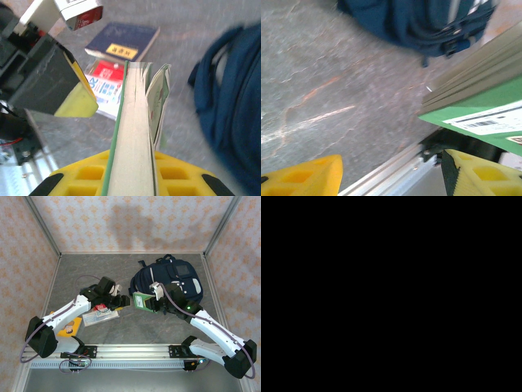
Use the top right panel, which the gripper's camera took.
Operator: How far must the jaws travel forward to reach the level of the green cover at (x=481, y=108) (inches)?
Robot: 0.4 inches or so.
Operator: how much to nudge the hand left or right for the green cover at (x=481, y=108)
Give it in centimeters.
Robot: Estimate: 5.1 centimeters right.
